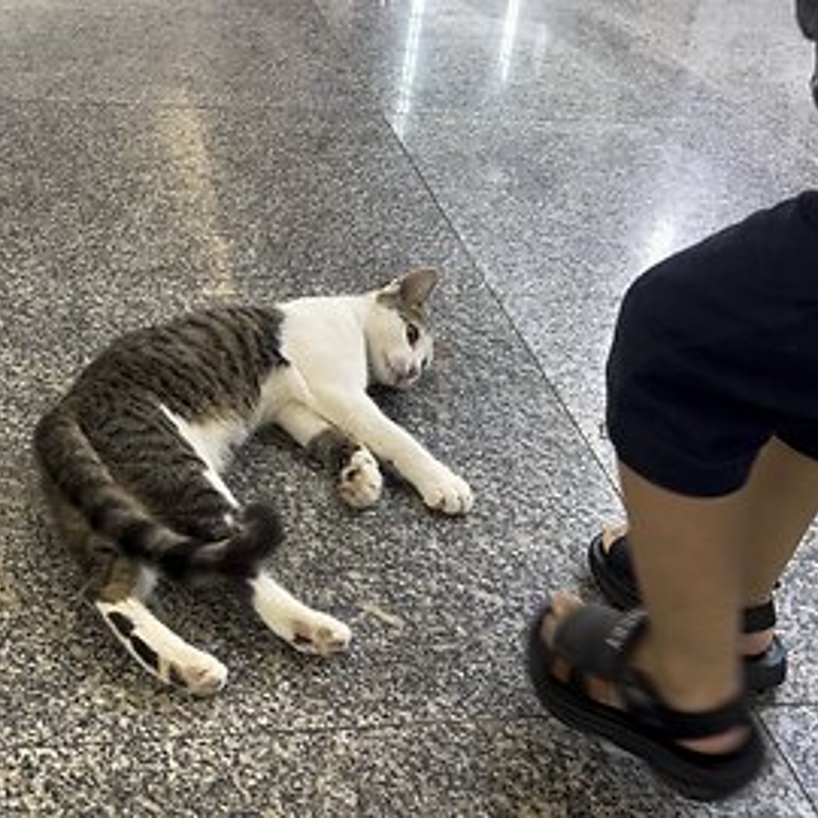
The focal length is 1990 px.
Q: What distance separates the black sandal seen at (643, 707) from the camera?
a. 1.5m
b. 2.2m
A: a
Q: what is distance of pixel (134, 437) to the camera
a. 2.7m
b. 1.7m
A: b
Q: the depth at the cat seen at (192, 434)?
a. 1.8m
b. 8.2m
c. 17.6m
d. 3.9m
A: a
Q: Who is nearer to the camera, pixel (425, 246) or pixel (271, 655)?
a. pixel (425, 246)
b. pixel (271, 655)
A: b
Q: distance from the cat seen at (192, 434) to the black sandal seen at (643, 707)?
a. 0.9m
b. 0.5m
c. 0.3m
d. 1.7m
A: b
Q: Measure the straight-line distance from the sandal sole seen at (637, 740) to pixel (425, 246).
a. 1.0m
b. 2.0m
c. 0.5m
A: a
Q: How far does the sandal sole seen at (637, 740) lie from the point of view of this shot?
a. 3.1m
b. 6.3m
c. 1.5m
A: c
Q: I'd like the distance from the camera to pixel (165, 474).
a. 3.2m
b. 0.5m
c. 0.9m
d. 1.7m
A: d
